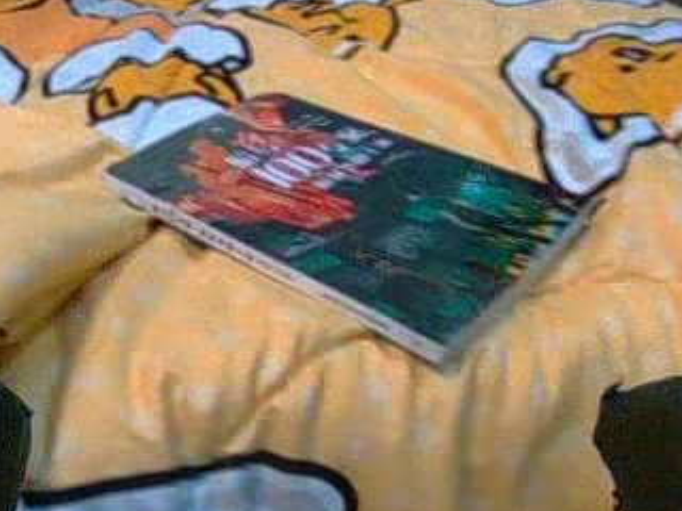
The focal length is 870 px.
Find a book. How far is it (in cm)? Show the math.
Location: (352, 216)
Endpoints: (137, 153), (514, 281)
Span in the image = √((514 − 137)² + (281 − 153)²) = 398 px
True span ≈ 19.6 cm
Depth = focal length × true span / span in the image = 870 × 19.6 / 398 = 42.8 cm
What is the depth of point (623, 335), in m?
0.364
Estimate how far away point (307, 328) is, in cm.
34.5
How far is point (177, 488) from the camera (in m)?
0.318
